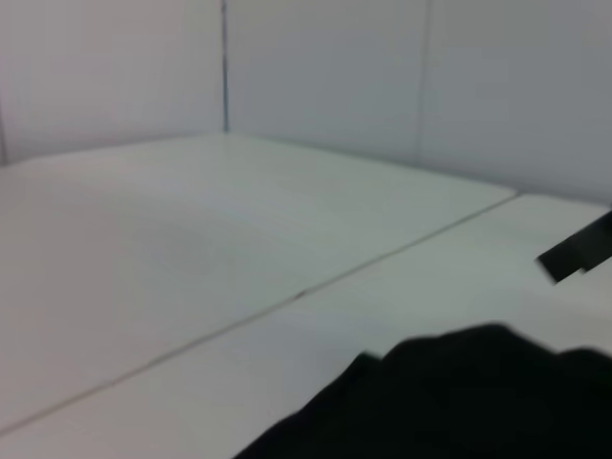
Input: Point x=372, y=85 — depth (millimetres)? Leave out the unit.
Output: 991
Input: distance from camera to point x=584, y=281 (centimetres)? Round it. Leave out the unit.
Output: 56
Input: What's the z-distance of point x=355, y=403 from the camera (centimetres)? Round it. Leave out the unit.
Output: 36
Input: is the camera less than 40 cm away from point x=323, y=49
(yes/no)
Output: No
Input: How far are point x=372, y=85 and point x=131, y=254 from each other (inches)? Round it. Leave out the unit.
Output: 21
